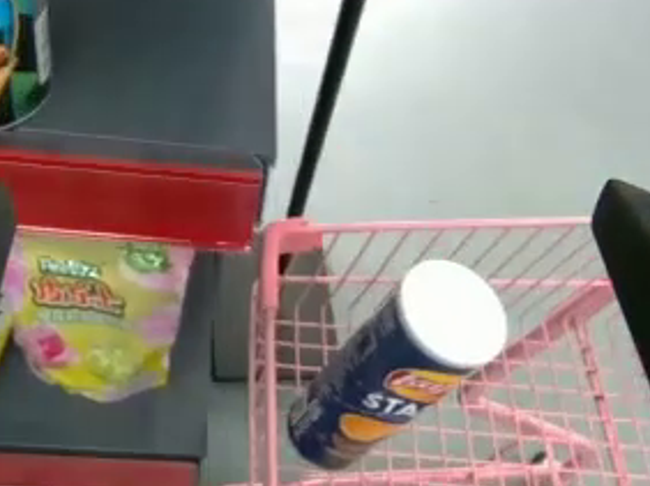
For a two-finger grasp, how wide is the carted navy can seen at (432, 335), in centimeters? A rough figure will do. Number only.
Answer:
7
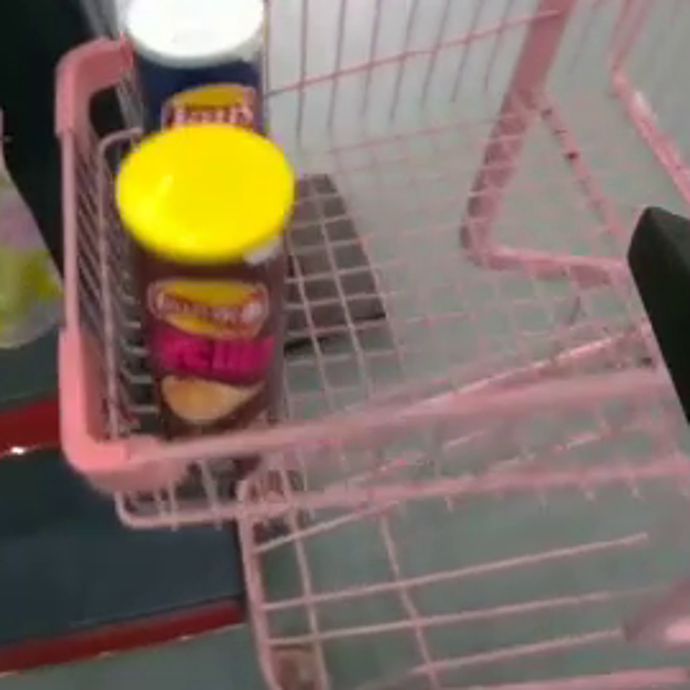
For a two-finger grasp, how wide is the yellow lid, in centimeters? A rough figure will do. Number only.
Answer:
7
